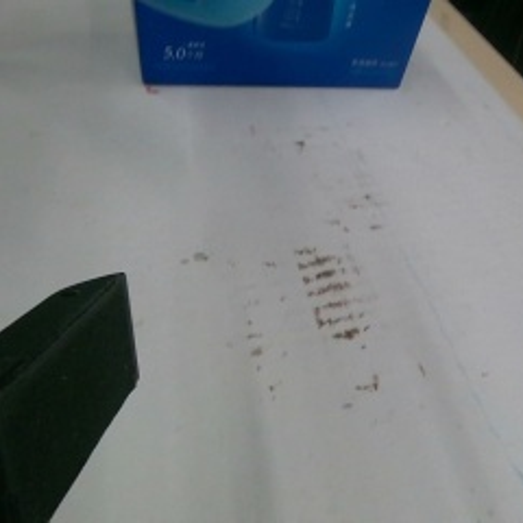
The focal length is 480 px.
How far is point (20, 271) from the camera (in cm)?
26.7
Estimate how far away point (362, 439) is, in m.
0.242
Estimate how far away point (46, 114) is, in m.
0.358
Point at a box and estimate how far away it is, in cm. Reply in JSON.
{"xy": [212, 42], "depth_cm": 38.9}
